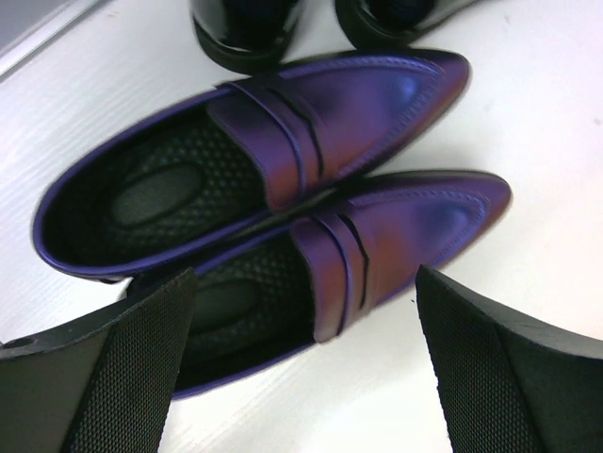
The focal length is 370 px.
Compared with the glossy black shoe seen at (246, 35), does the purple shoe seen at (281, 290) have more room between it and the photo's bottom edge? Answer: no
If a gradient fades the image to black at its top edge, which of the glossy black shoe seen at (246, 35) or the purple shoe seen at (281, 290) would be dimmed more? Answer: the glossy black shoe
